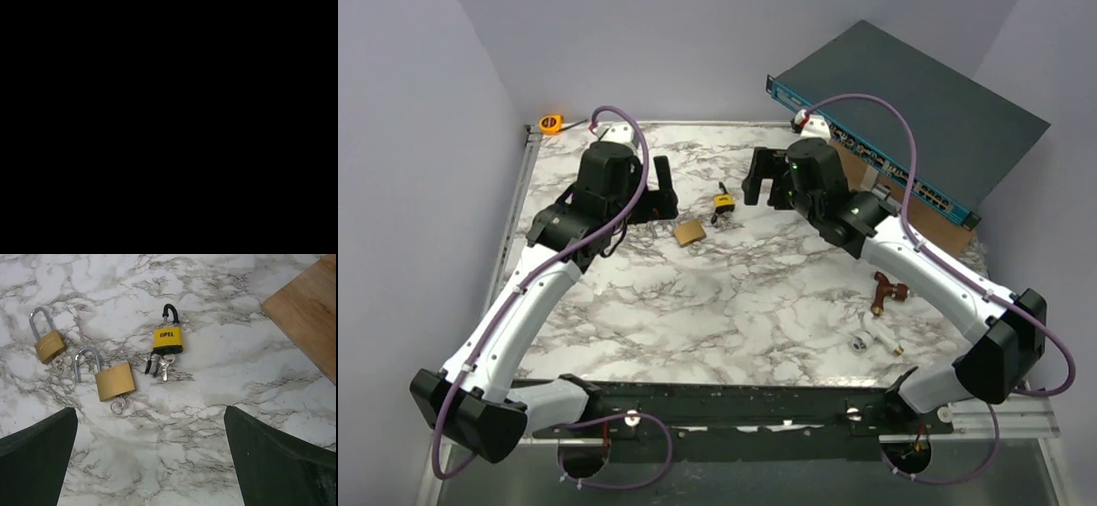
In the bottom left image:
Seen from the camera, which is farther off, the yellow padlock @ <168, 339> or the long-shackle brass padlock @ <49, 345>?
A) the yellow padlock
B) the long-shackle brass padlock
B
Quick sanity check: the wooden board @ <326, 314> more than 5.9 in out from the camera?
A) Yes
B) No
A
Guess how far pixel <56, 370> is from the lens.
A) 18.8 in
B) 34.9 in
A
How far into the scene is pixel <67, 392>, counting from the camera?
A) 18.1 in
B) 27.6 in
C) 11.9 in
A
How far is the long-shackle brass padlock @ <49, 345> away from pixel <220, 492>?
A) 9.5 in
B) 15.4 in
B
